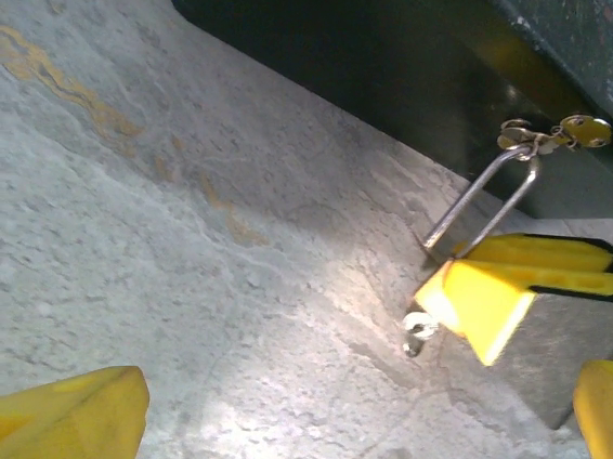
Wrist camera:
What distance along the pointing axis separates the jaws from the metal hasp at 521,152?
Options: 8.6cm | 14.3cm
8.6cm
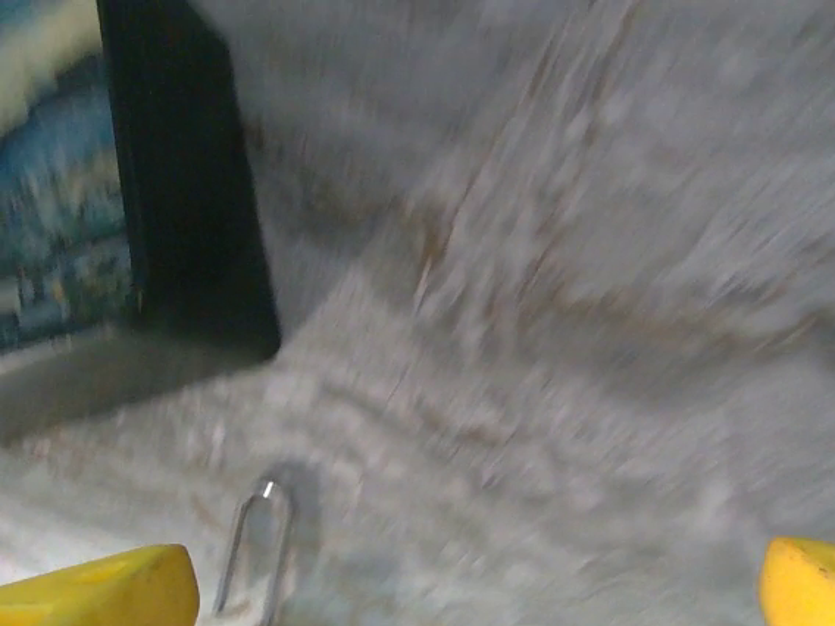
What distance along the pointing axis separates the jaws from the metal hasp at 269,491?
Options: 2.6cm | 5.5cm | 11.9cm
11.9cm
